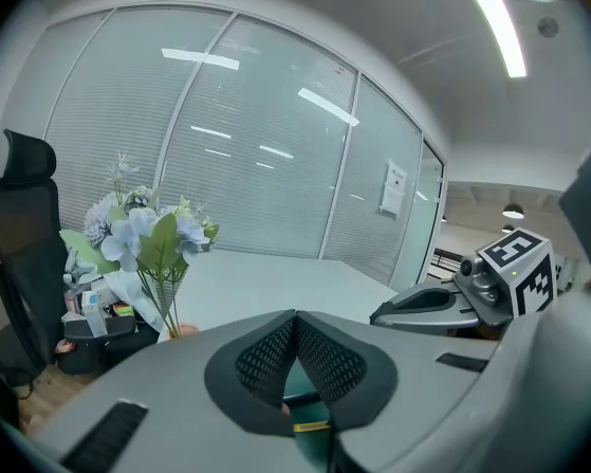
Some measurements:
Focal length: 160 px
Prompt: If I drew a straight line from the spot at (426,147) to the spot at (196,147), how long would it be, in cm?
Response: Close to 259.5 centimetres.

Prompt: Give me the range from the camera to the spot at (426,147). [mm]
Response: 1603 millimetres from the camera.

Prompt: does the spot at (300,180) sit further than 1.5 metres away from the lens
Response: No.

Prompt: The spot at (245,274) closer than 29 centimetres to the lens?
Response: No.

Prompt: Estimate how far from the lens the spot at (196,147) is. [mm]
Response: About 716 millimetres.

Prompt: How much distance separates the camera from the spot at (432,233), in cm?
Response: I'd say 204.6 centimetres.

